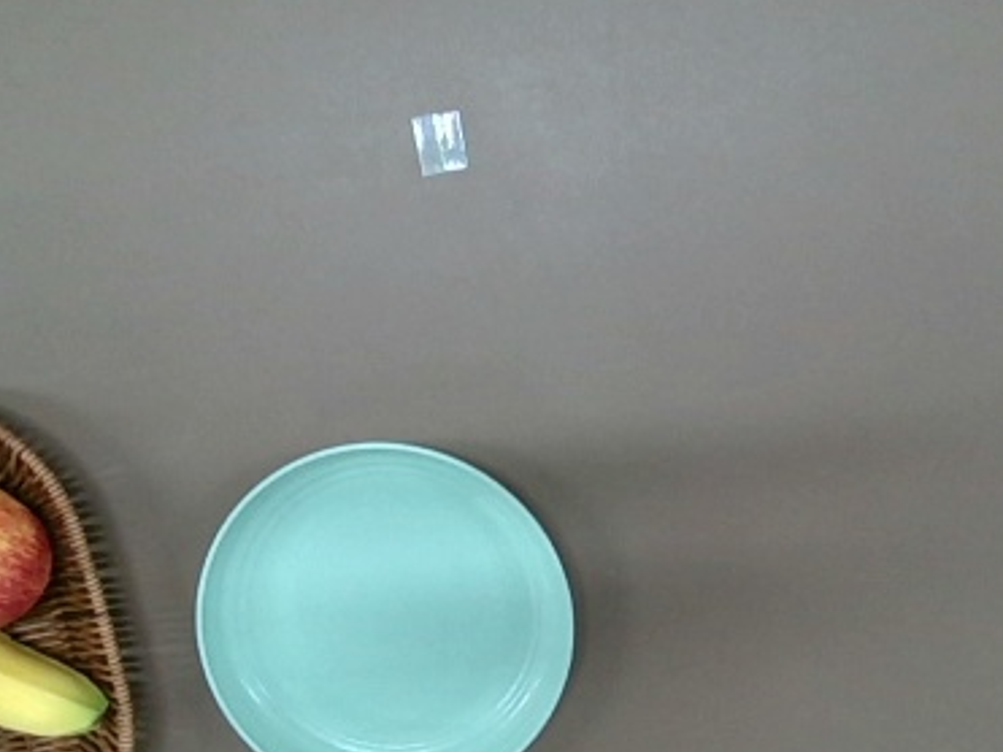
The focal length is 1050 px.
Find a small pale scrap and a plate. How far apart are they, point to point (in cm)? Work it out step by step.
Small pale scrap: at (439, 131), depth ~ 53.5 cm
Plate: at (385, 609), depth ~ 56.9 cm
Offset in the image plane ~ 25.3 cm
Depth offset = 56.9 - 53.5 = 3.4 cm
Straight-line distance = sqrt(offset in the image plane**2 + depth offset**2) = sqrt(25.3**2 + 3.4**2) = 25.5 cm
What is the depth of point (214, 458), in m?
0.56
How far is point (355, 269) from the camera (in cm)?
54.7
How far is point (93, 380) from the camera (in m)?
0.56
